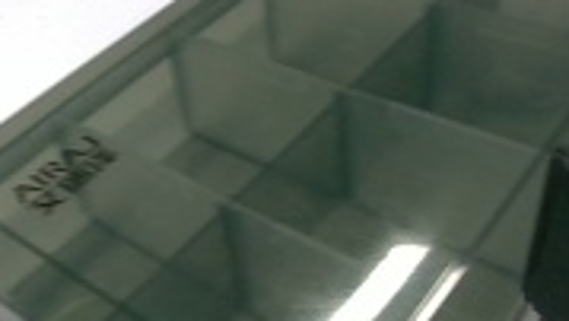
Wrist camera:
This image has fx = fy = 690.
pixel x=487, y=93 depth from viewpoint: 217 mm.
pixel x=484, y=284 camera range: 127 mm.
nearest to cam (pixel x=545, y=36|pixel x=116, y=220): Pixel x=116, y=220.
